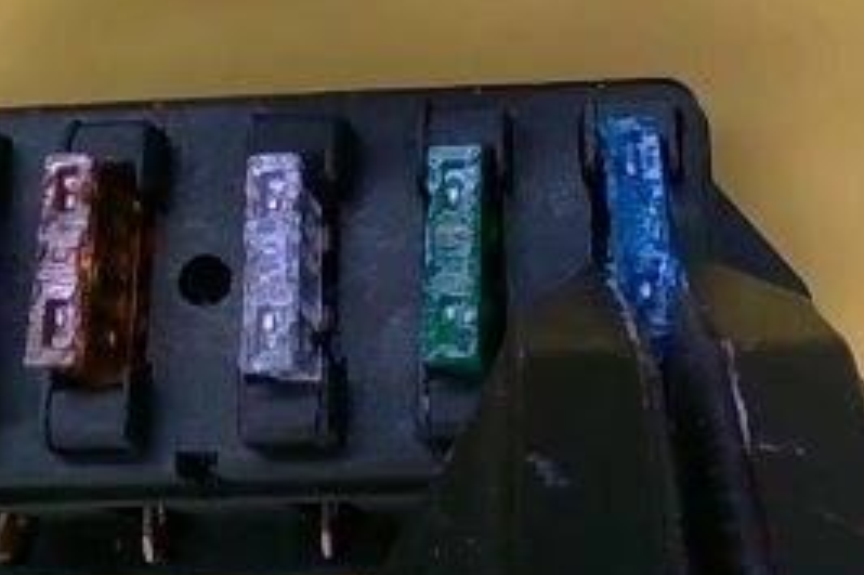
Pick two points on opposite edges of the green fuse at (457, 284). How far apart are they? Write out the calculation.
Real size ≈ 2.0 cm
Edges: (455, 375), (461, 147)
Size in the image = sqrt((461 - 455)^2 + (375 - 147)^2) = 228 px
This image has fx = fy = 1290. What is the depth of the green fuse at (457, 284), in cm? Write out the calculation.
Distance from the camera = focal length * real size / size in the image = 1290 * 2.0 / 228 = 11.3 cm
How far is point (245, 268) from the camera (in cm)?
10.7
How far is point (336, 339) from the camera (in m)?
0.111
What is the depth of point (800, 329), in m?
0.085
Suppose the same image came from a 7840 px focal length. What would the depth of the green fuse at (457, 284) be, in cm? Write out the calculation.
Distance from the camera = focal length * real size / size in the image = 7840 * 2.0 / 228 = 68.8 cm
